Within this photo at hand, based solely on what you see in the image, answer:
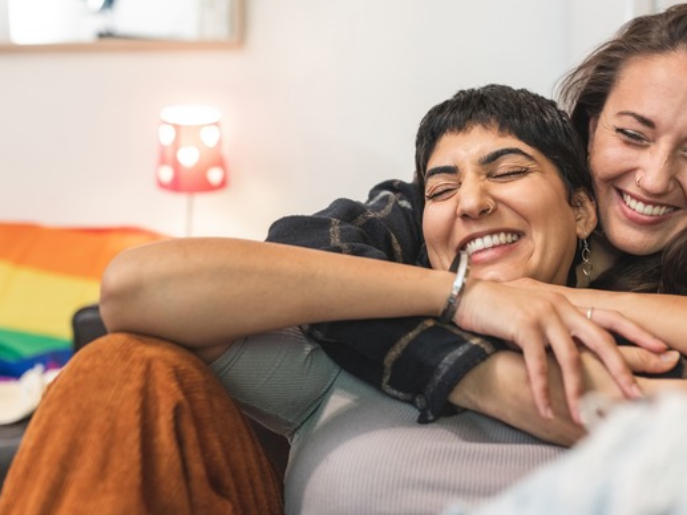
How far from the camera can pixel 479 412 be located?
4.55 feet

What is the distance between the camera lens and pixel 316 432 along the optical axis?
4.72 ft

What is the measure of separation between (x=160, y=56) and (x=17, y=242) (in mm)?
871

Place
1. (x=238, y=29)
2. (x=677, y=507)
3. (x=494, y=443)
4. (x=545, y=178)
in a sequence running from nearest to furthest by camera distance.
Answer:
(x=677, y=507) < (x=494, y=443) < (x=545, y=178) < (x=238, y=29)

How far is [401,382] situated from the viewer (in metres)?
1.39

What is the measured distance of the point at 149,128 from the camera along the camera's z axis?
413 cm

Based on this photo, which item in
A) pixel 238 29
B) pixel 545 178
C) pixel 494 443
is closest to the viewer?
pixel 494 443

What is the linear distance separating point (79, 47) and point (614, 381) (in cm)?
320

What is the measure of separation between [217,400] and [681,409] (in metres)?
0.85

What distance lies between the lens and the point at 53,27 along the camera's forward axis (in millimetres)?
4098

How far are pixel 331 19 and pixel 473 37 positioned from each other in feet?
1.74

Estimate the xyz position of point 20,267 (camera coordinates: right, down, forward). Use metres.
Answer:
(-1.10, 0.03, 3.74)

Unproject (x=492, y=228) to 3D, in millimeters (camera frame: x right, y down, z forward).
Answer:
(218, -42, 1610)

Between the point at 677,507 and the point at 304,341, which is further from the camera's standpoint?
the point at 304,341

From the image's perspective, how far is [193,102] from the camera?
13.6 ft

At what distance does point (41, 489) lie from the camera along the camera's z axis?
118 cm

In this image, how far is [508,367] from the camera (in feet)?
4.43

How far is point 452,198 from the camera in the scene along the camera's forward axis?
1636 millimetres

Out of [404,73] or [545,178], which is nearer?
[545,178]

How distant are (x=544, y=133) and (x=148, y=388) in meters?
0.74

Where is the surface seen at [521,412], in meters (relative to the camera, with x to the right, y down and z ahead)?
(0.22, 0.19, 1.34)

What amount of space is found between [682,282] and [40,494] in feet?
3.31

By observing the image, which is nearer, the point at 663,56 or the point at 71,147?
the point at 663,56
